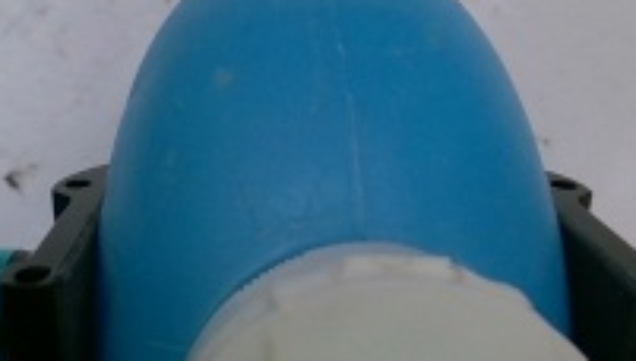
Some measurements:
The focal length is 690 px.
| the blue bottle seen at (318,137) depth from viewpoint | 82 mm |
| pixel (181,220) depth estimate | 81 mm |
